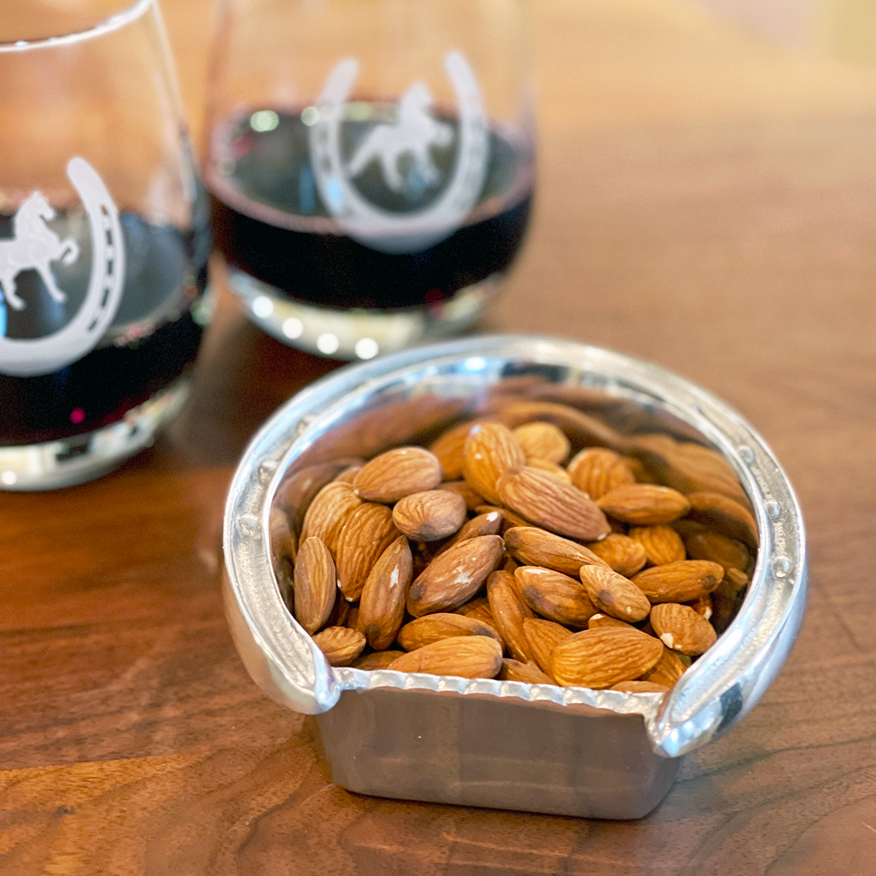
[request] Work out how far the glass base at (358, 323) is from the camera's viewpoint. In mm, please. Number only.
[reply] 429
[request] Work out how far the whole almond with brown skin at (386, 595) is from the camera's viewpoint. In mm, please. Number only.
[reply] 330
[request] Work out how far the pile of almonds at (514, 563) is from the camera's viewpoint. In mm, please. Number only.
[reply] 342
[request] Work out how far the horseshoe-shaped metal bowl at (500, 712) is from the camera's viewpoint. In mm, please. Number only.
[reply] 300
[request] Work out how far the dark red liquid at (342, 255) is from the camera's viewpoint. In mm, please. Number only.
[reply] 410
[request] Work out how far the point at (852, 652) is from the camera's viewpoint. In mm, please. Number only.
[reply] 358
